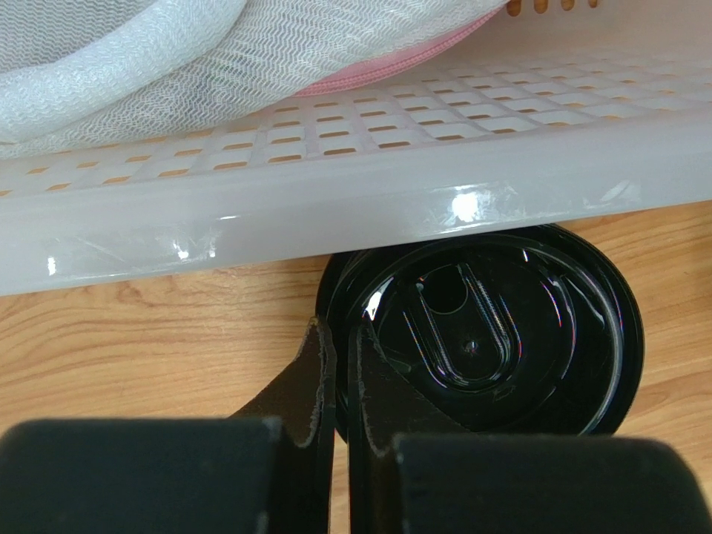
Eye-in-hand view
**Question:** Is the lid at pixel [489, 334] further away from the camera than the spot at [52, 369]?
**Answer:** No

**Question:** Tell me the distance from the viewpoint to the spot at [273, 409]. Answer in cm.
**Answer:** 8cm

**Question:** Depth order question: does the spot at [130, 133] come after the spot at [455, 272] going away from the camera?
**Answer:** No

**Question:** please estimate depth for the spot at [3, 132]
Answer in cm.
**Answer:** 10cm

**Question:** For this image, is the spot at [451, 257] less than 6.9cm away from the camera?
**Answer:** No

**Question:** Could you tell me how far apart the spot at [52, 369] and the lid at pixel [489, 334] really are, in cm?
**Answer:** 17cm

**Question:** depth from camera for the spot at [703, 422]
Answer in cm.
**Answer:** 22cm

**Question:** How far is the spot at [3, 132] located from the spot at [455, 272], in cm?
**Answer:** 12cm

